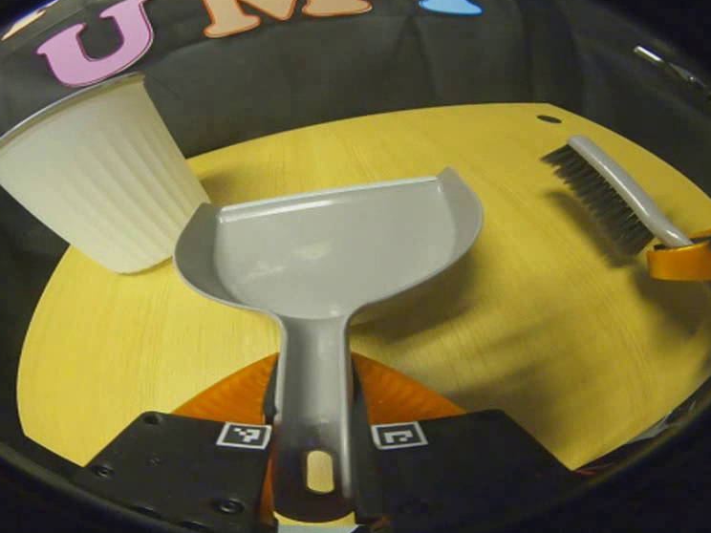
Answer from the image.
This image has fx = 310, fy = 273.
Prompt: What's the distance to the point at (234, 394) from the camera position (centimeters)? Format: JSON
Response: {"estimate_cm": 9.5}

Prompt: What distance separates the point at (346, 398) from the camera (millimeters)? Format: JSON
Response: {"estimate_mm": 94}

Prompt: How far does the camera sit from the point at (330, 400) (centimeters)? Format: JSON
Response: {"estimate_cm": 10.5}

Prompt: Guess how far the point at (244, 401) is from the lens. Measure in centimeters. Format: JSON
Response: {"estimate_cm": 9.0}

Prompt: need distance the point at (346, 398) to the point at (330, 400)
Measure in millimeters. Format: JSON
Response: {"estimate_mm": 15}

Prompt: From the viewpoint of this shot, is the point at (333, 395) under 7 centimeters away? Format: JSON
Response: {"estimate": false}

